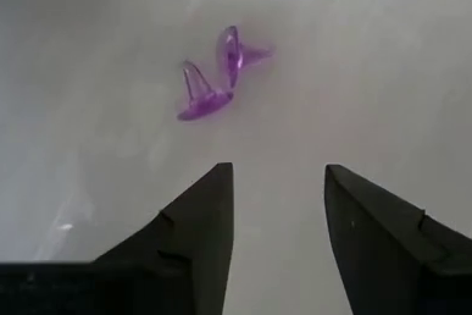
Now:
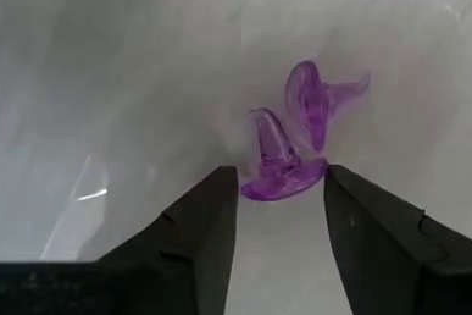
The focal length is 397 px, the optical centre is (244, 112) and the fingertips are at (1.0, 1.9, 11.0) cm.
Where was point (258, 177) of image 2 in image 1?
[188, 109]
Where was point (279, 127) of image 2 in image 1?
[199, 73]
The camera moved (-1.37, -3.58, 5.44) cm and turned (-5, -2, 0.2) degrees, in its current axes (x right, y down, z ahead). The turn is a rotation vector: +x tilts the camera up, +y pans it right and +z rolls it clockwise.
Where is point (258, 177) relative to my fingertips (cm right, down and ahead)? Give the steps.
Match in image 1: (188, 109)
Lens distortion: small
Without the rotation = (188, 109) rotated by (5, 2, -0.2) degrees = (202, 74)
Shift in y = 74 - 177 = -103 px
Pixels from centre = 74 - 112 = -38 px
Depth = (focal length * move down - pixels from centre * move ahead) / shift = (397 * (-3.58) - (-38) * 5.44) / (-103) = (-1421.26 - (-206.72)) / (-103) = -1214.54 / (-103) = 11.8 cm
Right of the camera = (x - centre x) * depth / focal length = (258 - 244) * 11.8 / 397 = 0.4 cm
Down from the camera = (y - centre y) * depth / focal length = (177 - 112) * 11.8 / 397 = 1.9 cm
From the fingertips = (right, down, depth) - fingertips = (0.4, 1.9, 11.8) - (1.0, 1.9, 11.0) = (-0.6, 0.0, 0.8) cm
Between the fingers? maybe
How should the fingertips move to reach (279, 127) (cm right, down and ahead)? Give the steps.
Match in image 1: (199, 73)
Lens distortion: small
Without the rotation = (199, 73) rotated by (5, 2, -0.2) degrees = (212, 38)
Shift in y = 38 - 127 = -89 px
Pixels from centre = 38 - 112 = -74 px
Depth = (focal length * move down - pixels from centre * move ahead) / shift = (397 * (-3.58) - (-74) * 5.44) / (-89) = (-1421.26 - (-402.56)) / (-89) = -1018.7 / (-89) = 11.4 cm
Right of the camera = (x - centre x) * depth / focal length = (279 - 244) * 11.4 / 397 = 1.0 cm
Down from the camera = (y - centre y) * depth / focal length = (127 - 112) * 11.4 / 397 = 0.4 cm
From the fingertips = (right, down, depth) - fingertips = (1.0, 0.4, 11.4) - (1.0, 1.9, 11.0) = (0.0, -1.5, 0.4) cm
Between the fingers? maybe
